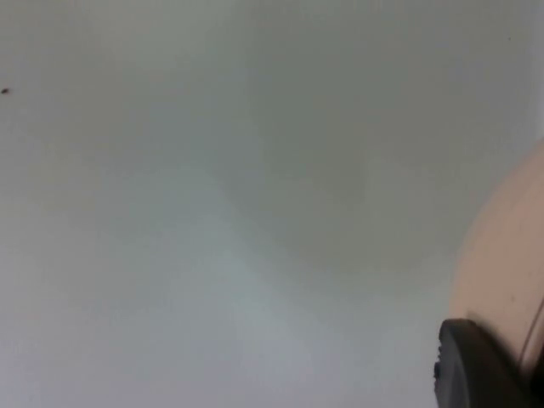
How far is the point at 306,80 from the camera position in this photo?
20.6 centimetres

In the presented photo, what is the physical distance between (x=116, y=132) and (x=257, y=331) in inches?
3.92

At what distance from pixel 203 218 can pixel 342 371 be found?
9.6cm

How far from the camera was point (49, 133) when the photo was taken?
0.186 meters

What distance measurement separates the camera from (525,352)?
0.326ft

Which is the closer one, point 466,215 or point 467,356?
point 467,356

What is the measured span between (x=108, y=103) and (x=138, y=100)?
0.010 metres

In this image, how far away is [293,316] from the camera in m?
0.226

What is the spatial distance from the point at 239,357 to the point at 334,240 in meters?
0.064

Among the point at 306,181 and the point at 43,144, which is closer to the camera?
the point at 43,144

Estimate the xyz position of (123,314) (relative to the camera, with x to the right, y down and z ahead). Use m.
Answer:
(-0.060, 0.040, 0.206)

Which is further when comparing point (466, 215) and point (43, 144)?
point (466, 215)

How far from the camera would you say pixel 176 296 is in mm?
210

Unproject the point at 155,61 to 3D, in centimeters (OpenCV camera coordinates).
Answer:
(-4.4, -5.5, 19.1)

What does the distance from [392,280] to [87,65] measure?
153mm

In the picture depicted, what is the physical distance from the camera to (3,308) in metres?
0.194

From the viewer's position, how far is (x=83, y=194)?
0.634ft

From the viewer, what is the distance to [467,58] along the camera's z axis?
22.3 centimetres

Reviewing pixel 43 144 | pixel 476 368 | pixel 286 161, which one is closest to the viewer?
pixel 476 368

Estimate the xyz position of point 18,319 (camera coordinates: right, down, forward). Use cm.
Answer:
(-9.6, 3.9, 19.6)

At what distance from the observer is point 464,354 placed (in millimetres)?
99

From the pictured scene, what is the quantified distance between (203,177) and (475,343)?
0.127m

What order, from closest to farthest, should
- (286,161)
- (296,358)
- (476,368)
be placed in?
(476,368) → (286,161) → (296,358)
